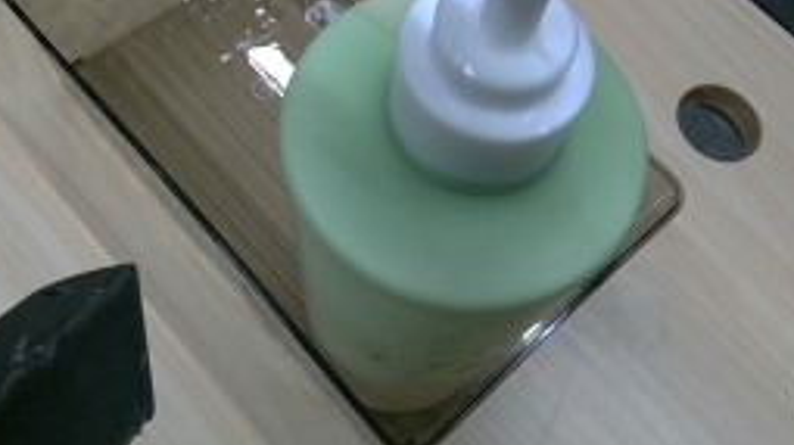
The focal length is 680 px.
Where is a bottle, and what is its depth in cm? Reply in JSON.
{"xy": [465, 132], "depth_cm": 11.4}
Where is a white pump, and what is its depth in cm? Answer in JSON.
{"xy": [496, 60], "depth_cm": 10.8}
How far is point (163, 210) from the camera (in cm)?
32.4
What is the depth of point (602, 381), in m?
0.317
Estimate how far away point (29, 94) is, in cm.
33.7
